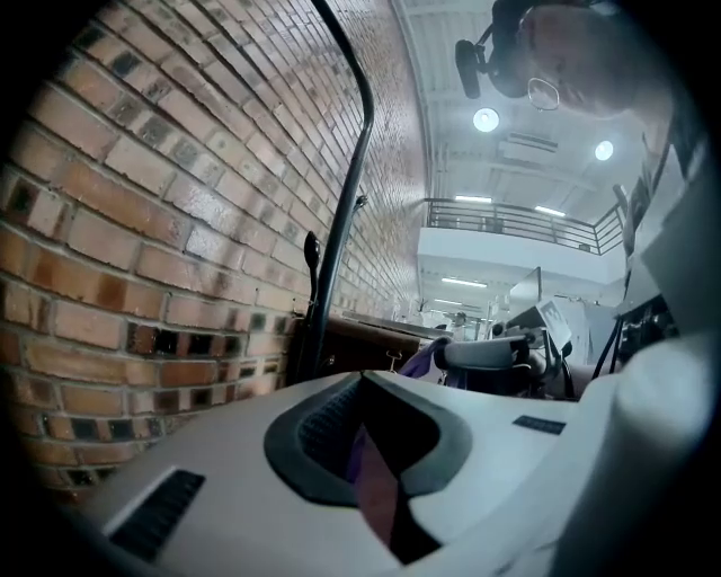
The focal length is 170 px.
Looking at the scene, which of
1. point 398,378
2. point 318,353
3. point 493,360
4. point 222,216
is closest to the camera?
point 398,378

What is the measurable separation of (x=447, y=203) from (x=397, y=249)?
3.308m

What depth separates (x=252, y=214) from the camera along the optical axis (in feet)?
1.035

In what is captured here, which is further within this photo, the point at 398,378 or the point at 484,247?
the point at 484,247

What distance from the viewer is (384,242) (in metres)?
1.221

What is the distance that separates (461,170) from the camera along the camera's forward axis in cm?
400.7

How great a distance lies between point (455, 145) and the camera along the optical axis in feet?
11.595

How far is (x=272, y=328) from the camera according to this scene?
0.412 meters

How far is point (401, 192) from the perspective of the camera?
1522 mm

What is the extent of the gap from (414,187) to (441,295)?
3330mm

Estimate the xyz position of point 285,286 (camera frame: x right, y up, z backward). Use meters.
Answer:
(-0.208, 0.004, -0.439)

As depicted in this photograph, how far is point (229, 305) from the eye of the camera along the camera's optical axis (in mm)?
299

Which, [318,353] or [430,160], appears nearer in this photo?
[318,353]

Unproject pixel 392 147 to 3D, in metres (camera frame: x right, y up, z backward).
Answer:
(0.240, 1.111, -1.101)

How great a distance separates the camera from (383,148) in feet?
3.049

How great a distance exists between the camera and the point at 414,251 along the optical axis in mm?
2919

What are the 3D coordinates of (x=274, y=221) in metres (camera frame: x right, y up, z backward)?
(-0.213, 0.162, -0.371)

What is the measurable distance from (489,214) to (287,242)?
4.932 meters

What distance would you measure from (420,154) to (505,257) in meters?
2.749

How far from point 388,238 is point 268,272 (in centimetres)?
106.2

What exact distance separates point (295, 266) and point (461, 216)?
443.7cm

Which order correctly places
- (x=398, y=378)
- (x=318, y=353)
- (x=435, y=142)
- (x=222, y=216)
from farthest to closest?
(x=435, y=142), (x=222, y=216), (x=318, y=353), (x=398, y=378)

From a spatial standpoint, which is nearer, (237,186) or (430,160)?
(237,186)
